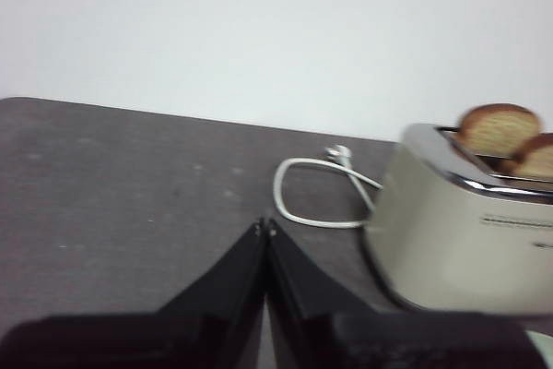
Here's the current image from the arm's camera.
The off-center distance of the toaster from the gripper centerline is 0.189 meters right.
The toaster is at a depth of 0.409 meters.
Ignoring sideways offset, the bread at (531, 160) is ahead of the fingertips along the gripper's pointing direction by 0.262 meters.
To reach the bread at (531, 160), the hand has to go right.
